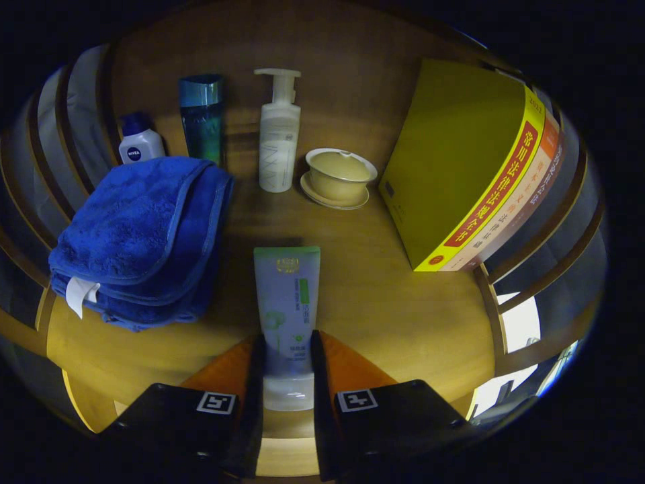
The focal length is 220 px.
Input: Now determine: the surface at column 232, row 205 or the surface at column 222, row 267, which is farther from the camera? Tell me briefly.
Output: the surface at column 232, row 205
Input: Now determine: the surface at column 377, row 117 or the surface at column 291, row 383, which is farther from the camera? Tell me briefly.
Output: the surface at column 377, row 117
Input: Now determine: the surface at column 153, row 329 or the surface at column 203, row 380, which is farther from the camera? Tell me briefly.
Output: the surface at column 153, row 329
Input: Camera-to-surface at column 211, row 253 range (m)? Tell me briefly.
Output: 0.159 metres.
